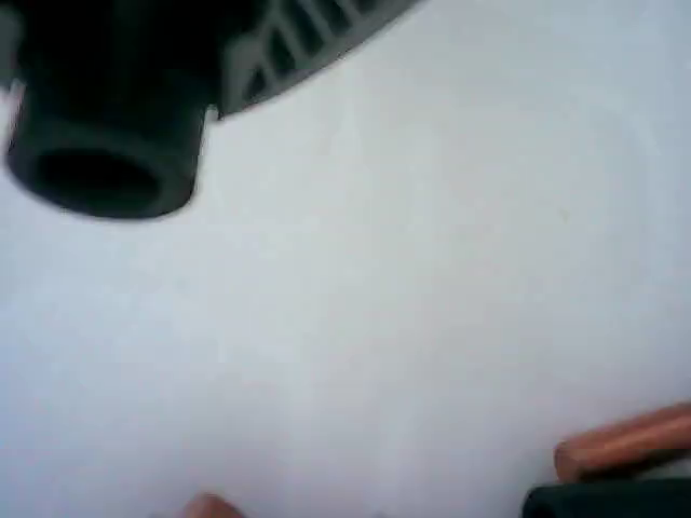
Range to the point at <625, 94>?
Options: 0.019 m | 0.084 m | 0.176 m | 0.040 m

0.176 m

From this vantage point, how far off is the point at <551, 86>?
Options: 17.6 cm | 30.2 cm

17.6 cm

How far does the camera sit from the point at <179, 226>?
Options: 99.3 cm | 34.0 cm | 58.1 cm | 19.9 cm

19.9 cm

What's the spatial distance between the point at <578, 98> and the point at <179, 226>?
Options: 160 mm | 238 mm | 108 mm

160 mm

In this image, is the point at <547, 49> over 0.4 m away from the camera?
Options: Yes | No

No

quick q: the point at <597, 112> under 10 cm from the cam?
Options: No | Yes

No

